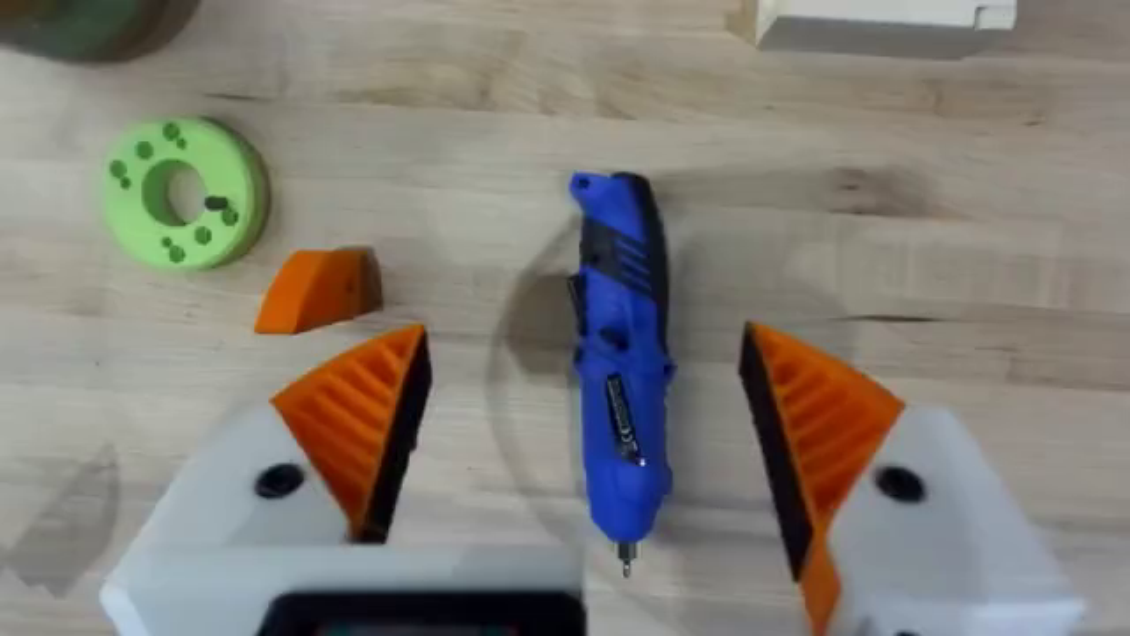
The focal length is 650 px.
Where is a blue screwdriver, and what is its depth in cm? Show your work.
Position in the image: (618, 285)
Edge pixels: (612, 175), (635, 559)
Size in pixels = √((635 - 612)² + (559 - 175)²) = 385 px
Actual size ≈ 21.5 cm
Distance from the camera = focal length × actual size / size in pixels = 650 × 21.5 / 385 = 36.3 cm
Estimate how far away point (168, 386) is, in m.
0.396
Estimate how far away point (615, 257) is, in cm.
34.0
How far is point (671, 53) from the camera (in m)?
0.365
